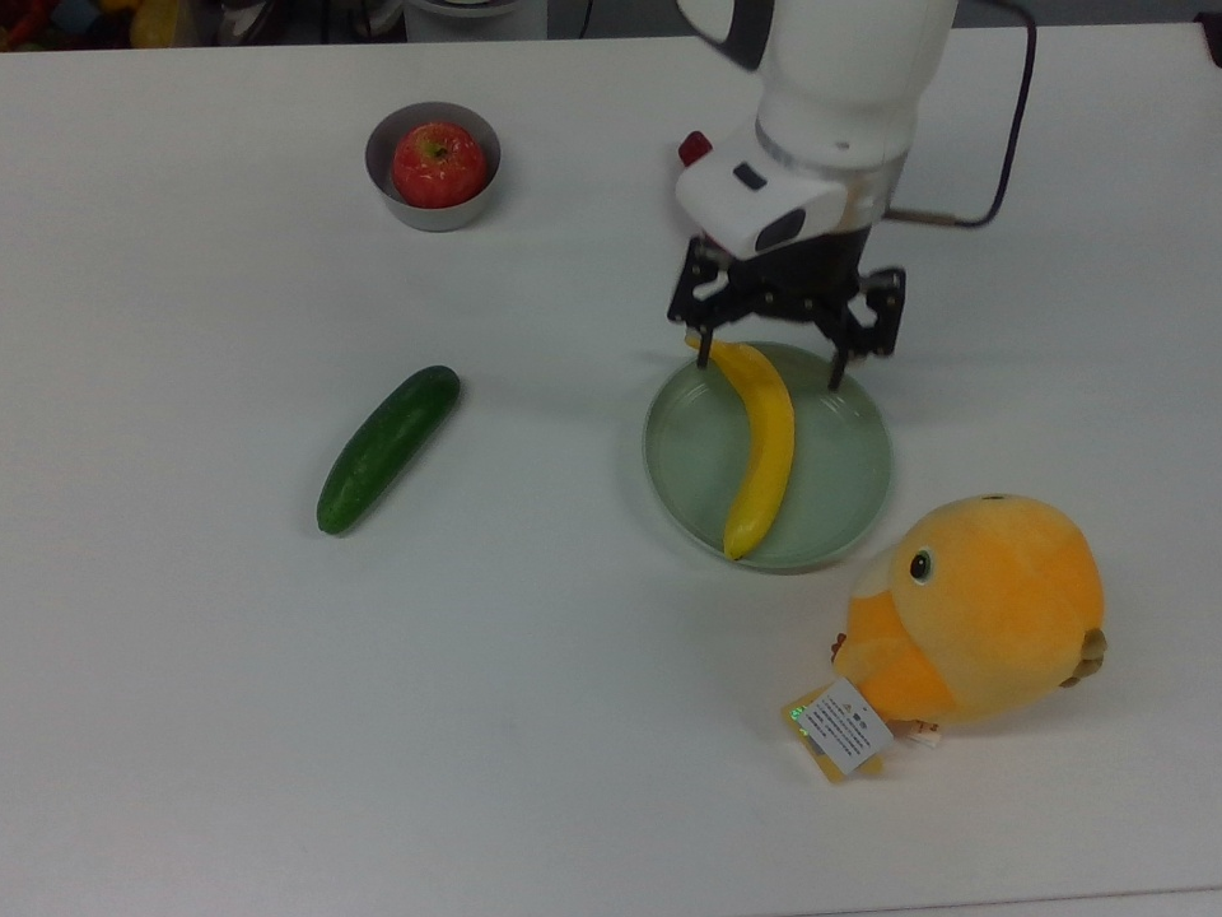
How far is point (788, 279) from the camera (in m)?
0.69
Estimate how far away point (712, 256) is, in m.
0.73
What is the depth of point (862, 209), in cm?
63.9
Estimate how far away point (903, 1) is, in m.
0.54
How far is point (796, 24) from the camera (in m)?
0.57
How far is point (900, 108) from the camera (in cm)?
59.3
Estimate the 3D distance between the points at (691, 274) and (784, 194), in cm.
12.7
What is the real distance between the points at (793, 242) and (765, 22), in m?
0.13
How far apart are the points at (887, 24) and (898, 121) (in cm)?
6.7
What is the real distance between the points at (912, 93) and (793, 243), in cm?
11.4
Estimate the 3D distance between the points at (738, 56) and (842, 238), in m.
0.12
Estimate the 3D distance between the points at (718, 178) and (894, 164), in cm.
9.6
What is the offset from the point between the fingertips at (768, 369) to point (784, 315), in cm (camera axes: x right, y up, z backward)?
0.0, 3.2, 6.0
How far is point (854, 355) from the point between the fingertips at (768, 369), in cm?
6.8
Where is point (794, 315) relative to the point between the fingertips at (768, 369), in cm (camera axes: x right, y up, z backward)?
0.6, 3.1, 6.2
